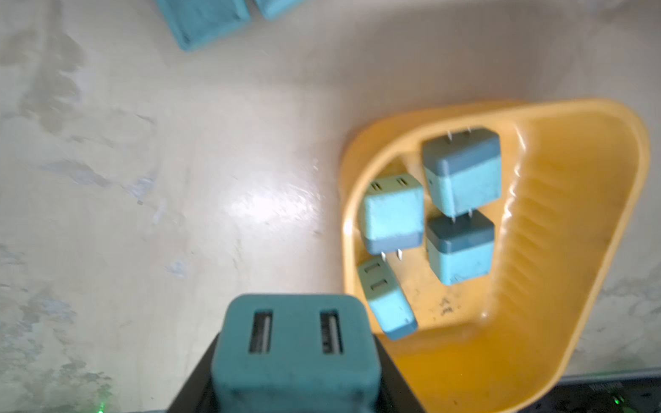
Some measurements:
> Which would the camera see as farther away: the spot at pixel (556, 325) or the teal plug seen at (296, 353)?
Between the spot at pixel (556, 325) and the teal plug seen at (296, 353), the greater distance from the camera belongs to the spot at pixel (556, 325).
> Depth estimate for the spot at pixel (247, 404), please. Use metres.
The spot at pixel (247, 404) is at a depth of 0.066 m.
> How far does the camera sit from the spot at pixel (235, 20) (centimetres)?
In this image, the depth of the spot at pixel (235, 20) is roughly 13.0 cm.
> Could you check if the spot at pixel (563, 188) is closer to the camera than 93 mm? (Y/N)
N
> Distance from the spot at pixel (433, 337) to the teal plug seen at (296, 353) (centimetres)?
Between the teal plug seen at (296, 353) and the spot at pixel (433, 337), the distance is 26.6 cm.
